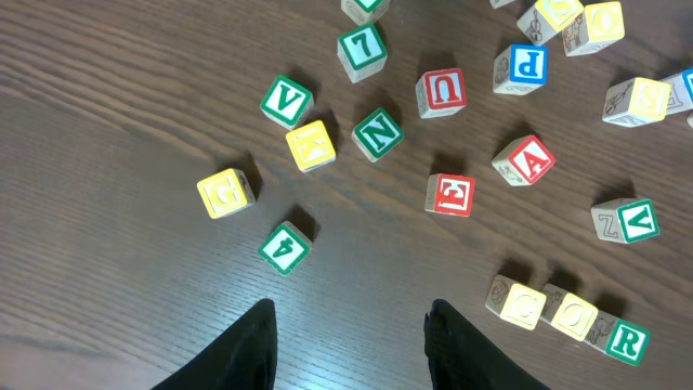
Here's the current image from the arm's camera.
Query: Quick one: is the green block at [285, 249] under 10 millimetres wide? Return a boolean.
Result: false
